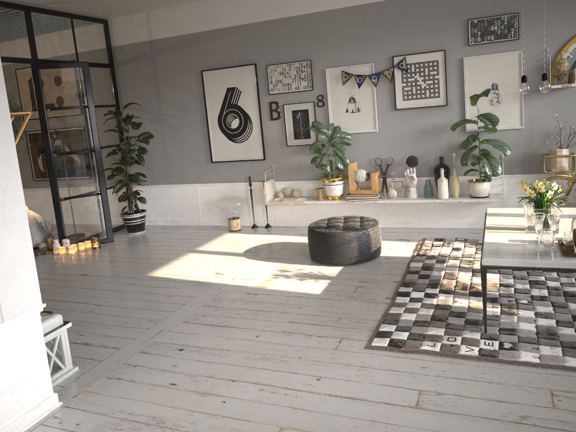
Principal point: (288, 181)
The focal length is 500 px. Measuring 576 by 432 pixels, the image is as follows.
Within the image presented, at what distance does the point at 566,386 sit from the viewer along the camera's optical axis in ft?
8.29

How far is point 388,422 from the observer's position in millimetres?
2379

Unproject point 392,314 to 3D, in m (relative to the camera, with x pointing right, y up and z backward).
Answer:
(0.74, -0.93, -3.51)

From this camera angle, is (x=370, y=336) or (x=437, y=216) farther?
(x=437, y=216)

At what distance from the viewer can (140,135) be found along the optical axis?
6761 millimetres

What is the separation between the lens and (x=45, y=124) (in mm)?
6055

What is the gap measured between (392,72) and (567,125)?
1.89 m

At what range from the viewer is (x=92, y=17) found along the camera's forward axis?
22.4 feet

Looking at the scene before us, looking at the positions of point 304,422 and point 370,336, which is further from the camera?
point 370,336

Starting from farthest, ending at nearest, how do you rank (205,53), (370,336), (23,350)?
(205,53)
(370,336)
(23,350)

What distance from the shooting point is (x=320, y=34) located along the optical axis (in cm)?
595

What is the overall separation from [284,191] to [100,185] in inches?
92.8

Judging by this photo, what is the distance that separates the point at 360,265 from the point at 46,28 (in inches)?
188

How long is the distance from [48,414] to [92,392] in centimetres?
25

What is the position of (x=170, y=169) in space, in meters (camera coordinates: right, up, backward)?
(-1.68, 0.18, -7.12)

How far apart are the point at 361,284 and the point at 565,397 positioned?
1911mm

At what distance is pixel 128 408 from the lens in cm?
269

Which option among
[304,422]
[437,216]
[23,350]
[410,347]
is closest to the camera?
[304,422]

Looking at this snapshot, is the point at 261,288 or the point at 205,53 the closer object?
the point at 261,288

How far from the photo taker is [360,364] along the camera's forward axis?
2921mm

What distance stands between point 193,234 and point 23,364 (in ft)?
12.9

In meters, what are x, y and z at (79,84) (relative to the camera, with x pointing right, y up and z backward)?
(-2.58, 1.20, -6.16)

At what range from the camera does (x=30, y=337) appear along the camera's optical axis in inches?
104
